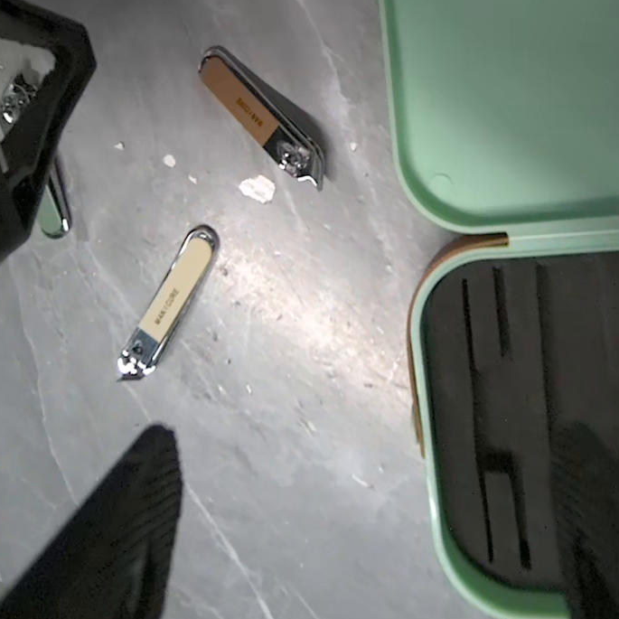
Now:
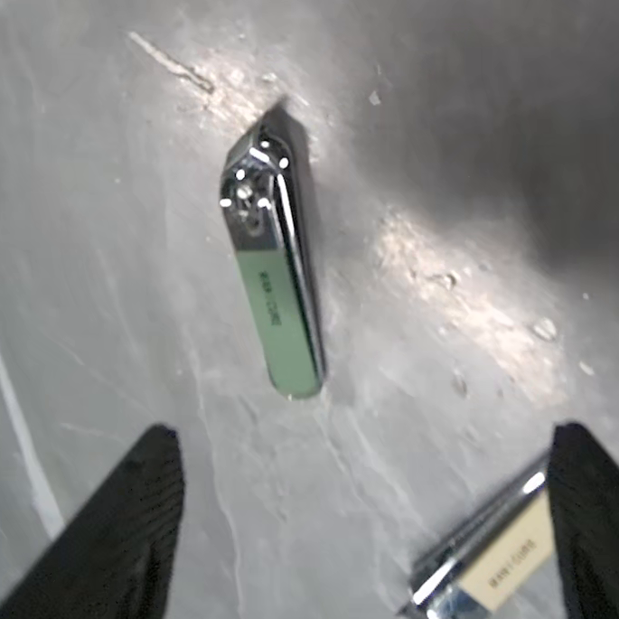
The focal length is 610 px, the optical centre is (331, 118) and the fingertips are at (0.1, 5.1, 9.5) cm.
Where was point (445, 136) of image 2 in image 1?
[108, 66]
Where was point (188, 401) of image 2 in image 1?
[4, 263]
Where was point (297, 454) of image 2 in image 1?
[63, 282]
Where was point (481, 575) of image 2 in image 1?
[150, 318]
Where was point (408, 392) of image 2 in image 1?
[113, 220]
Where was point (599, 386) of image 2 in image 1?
[201, 189]
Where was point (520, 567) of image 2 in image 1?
[171, 307]
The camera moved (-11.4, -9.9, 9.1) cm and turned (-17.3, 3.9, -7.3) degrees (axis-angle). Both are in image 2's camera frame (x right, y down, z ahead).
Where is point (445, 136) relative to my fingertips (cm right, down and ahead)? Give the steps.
Match in image 1: (108, 66)
Lens distortion: small
Corrected for the turn = (108, 66) rotated by (17.3, -3.9, 7.3) degrees = (60, -170)
Disparity in x = 60 - 445 = -385 px
Pixels from centre = 60 - 331 = -271 px
Depth = (focal length * move right - pixels from centre * move ahead) / disparity = (610 * (-11.4) - (-271) * 9.1) / (-385) = (-6954 - (-2466.1)) / (-385) = -4487.9 / (-385) = 11.7 cm
Right of the camera = (x - centre x) * depth / focal length = (445 - 331) * 11.7 / 610 = 2.2 cm
Down from the camera = (y - centre y) * depth / focal length = (136 - 118) * 11.7 / 610 = 0.3 cm
Offset = (right, down, depth) - fingertips = (2.2, 0.3, 11.7) - (0.1, 5.1, 9.5) = (2.1, -4.8, 2.2) cm
Would closing now pinch that exact spot? no
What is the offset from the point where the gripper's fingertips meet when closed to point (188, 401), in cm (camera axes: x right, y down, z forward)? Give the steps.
Match in image 1: (4, 263)
Lens distortion: small
Corrected for the turn = (4, 263) rotated by (17.3, -3.9, 7.3) degrees = (-51, 32)
Disparity in y = 32 - 401 = -369 px
Pixels from centre = 32 - 118 = -86 px
Depth = (focal length * move down - pixels from centre * move ahead) / disparity = (610 * (-9.9) - (-86) * 9.1) / (-369) = (-6039 - (-782.6)) / (-369) = -5256.4 / (-369) = 14.2 cm
Right of the camera ≈ -3.4 cm
Down from the camera ≈ 6.2 cm
Offset = (right, down, depth) - fingertips = (-3.4, 6.2, 14.2) - (0.1, 5.1, 9.5) = (-3.5, 1.1, 4.7) cm
Would closing now pinch that exact spot? no
